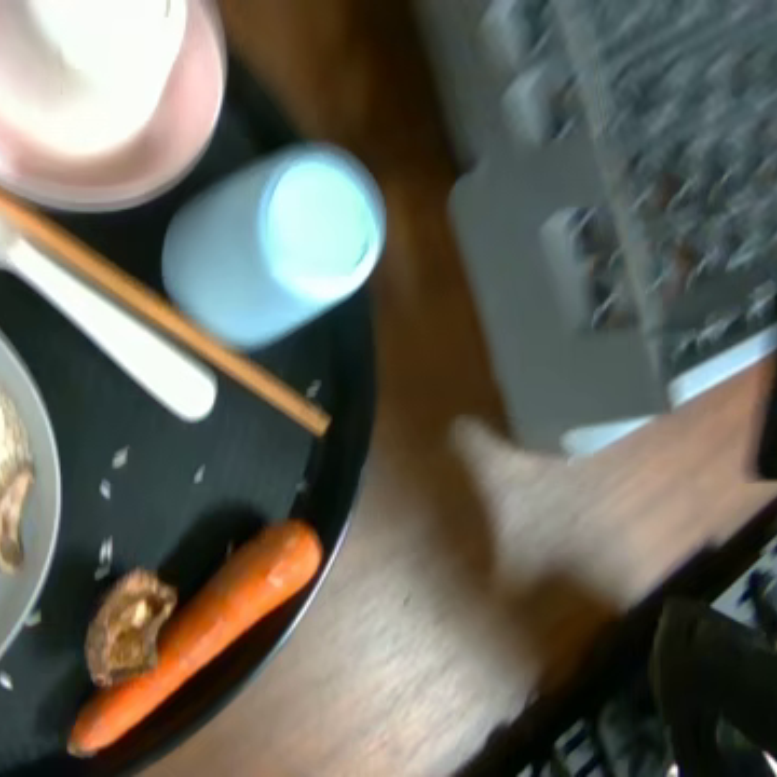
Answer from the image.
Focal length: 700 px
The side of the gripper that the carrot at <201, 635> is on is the left.
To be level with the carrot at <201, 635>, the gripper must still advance 5.8 in.
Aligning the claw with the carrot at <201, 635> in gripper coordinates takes 1.9 in left and 5.9 in down.
